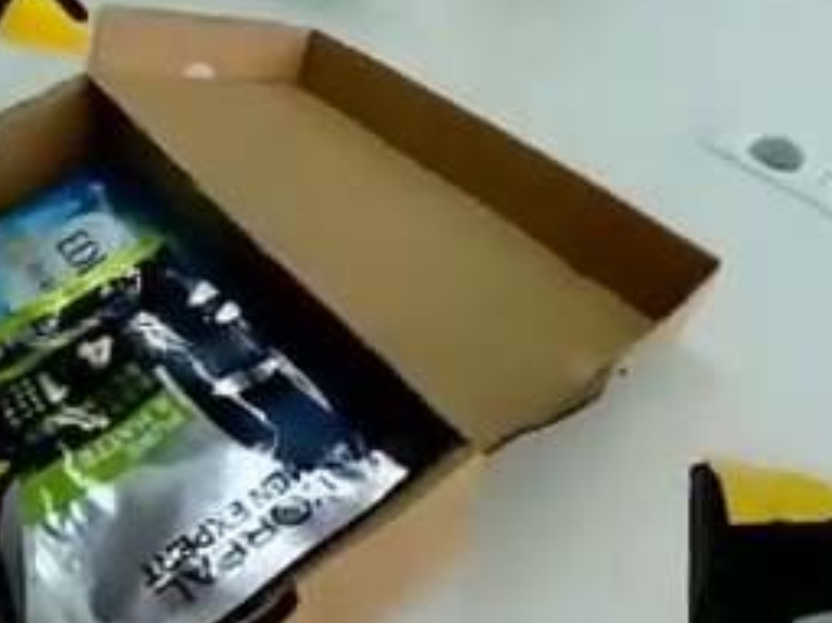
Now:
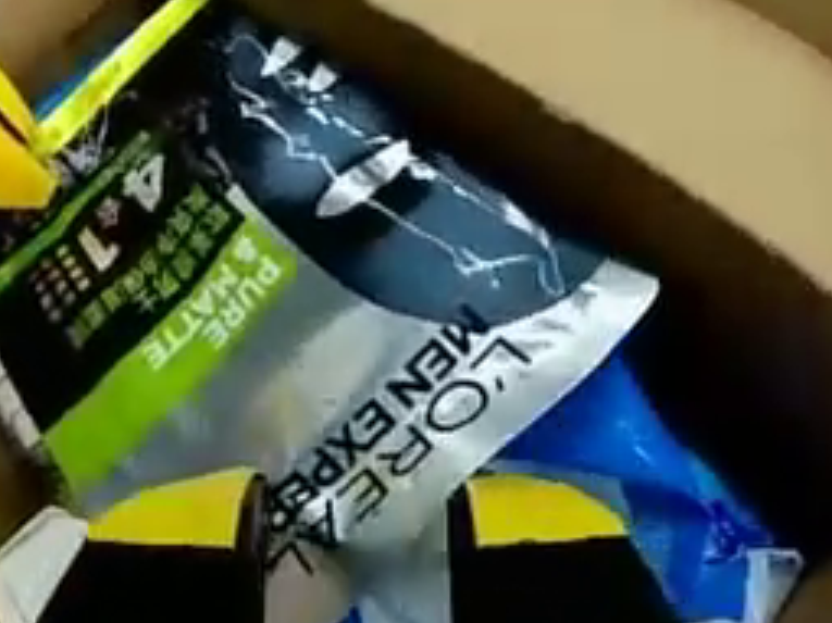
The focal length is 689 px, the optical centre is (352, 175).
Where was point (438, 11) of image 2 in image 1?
[235, 197]
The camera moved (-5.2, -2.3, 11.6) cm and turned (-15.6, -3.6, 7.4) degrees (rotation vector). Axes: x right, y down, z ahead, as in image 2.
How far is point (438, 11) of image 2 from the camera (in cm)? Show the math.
Match in image 1: (235, 197)
Lens distortion: small
Corrected for the turn = (235, 197) rotated by (15.6, 3.6, -7.4) degrees = (268, 20)
Disparity in x = 268 - 438 = -170 px
Pixels from centre = 268 - 352 = -84 px
Depth = (focal length * move right - pixels from centre * move ahead) / disparity = (689 * (-5.2) - (-84) * 11.6) / (-170) = (-3582.8 - (-974.4)) / (-170) = -2608.4 / (-170) = 15.3 cm
